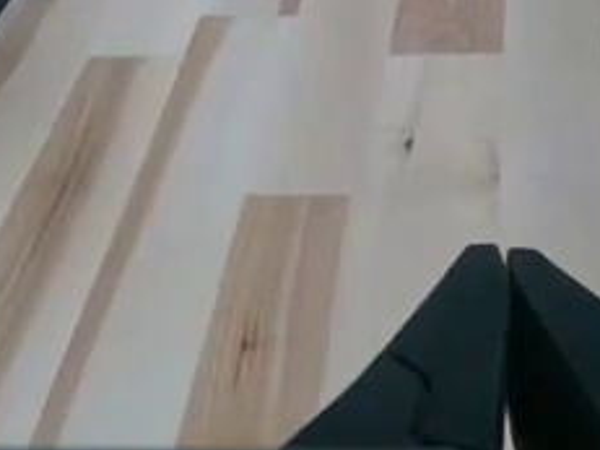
Please report the distance between the lens and pixel [185, 430].
9.9 inches
I want to know how far pixel [183, 144] is from the camera.
12.6 inches
In terms of depth, which comes first from the camera: pixel [481, 269] or pixel [40, 357]?
Pixel [481, 269]
Find the distance between pixel [203, 1] and the camera.
14.7 inches
From the camera, how far is pixel [562, 45]?
12.3 inches
What is the Euclidean distance between pixel [481, 269] and pixel [40, 357]?
8.2 inches
